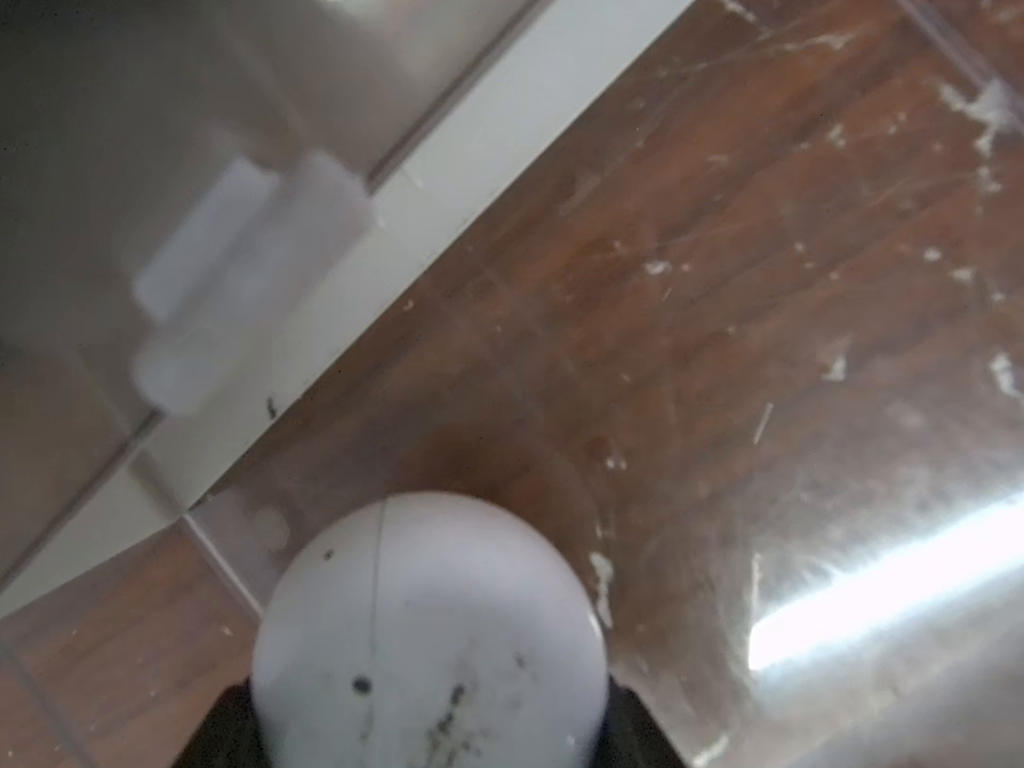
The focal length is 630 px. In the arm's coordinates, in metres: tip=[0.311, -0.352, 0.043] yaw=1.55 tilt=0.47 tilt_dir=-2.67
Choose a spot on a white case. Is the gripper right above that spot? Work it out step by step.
White case: pixel (429, 670)
Where the gripper would land: (423, 691)
Offset right in the image ≈ 0.005 m
Offset up in the image ≈ 0.011 m
Image right, in the arm's axes = (cos(yaw), sin(yaw)) = (cos(1.55), sin(1.55)) = (0.021, 1.000)
Image up, in the arm's axes = (-sin(yaw), cos(yaw)) = (-1.000, 0.021)
Move = offset right × image right + offset up × image up = 0.005 × (0.021, 1.000) + 0.011 × (-1.000, 0.021) = (-0.011, 0.005) m
Goal = tip + move = (0.311, -0.352) + (-0.011, 0.005) = (0.300, -0.347) m
Distance to move = √((-0.011)² + 0.005²) = 0.012 m
Lined up (within 0.02 m)? 0.012 < 0.02, so yes
